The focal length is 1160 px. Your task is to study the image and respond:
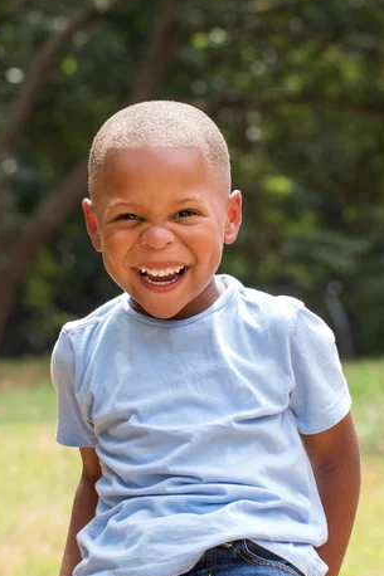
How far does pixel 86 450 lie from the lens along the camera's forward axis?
2179mm

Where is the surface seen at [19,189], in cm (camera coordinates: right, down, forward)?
(-295, -169, 1979)

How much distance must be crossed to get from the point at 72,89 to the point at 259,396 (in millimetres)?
15973

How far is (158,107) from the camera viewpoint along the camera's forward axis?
2.04 m

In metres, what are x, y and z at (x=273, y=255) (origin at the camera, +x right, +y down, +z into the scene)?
(1.34, -0.52, 18.95)

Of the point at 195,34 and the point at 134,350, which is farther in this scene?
the point at 195,34

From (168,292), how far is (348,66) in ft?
54.2

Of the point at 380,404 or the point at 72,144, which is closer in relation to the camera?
the point at 380,404

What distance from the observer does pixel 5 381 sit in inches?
509

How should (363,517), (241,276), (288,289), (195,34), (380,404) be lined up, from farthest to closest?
1. (288,289)
2. (241,276)
3. (195,34)
4. (380,404)
5. (363,517)

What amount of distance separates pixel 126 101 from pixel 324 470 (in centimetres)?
1554

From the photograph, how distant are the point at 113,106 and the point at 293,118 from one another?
320 centimetres

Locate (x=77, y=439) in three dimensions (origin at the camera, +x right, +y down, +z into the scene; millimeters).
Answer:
(-213, 282, 2149)

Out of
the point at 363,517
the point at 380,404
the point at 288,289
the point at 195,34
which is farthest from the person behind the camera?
the point at 288,289

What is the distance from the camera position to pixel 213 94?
17500 millimetres

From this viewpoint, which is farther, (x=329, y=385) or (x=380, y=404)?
(x=380, y=404)

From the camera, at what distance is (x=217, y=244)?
6.65 ft

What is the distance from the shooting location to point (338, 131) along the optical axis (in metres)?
18.9

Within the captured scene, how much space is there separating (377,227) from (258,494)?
2617 centimetres

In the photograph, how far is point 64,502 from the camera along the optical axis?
6.53 metres

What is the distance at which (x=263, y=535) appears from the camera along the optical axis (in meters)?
1.87

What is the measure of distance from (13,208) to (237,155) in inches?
144

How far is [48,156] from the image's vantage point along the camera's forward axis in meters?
19.4
